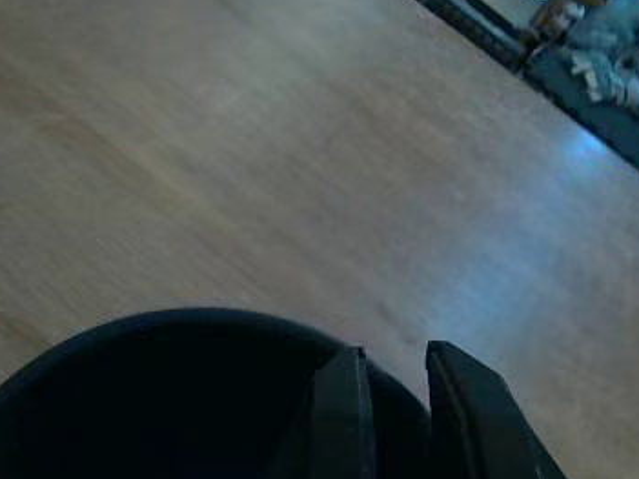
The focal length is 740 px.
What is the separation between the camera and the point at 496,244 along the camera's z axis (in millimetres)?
360

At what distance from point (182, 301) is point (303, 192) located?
9.4cm

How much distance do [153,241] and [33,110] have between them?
66 millimetres

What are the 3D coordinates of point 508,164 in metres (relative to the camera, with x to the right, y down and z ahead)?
(0.112, -0.044, 0.442)

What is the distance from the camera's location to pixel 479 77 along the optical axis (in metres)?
0.527

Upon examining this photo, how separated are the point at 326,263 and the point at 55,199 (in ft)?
0.328

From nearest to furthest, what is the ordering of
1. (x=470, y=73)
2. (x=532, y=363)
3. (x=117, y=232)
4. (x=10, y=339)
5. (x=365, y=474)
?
(x=365, y=474)
(x=10, y=339)
(x=117, y=232)
(x=532, y=363)
(x=470, y=73)

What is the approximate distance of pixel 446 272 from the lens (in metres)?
0.319

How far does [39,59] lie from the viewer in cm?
27.9

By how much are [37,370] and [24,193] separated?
0.122 metres

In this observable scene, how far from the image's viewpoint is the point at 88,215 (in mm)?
234

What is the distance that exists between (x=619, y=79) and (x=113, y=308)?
163.9cm

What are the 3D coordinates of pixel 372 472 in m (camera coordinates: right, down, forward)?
(0.005, 0.023, 0.073)

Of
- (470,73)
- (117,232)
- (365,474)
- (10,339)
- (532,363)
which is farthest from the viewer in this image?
(470,73)

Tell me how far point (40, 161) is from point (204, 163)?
0.212ft

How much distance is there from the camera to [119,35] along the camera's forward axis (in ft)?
1.053

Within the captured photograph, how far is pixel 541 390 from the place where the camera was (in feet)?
0.956

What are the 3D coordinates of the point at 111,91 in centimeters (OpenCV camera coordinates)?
(-8.0, -5.7, 28.7)

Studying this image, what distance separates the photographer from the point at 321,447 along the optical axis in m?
0.076

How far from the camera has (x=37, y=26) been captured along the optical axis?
294 mm

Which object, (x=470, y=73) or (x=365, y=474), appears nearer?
(x=365, y=474)

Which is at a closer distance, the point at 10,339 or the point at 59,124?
the point at 10,339

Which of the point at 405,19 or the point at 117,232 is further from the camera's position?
the point at 405,19
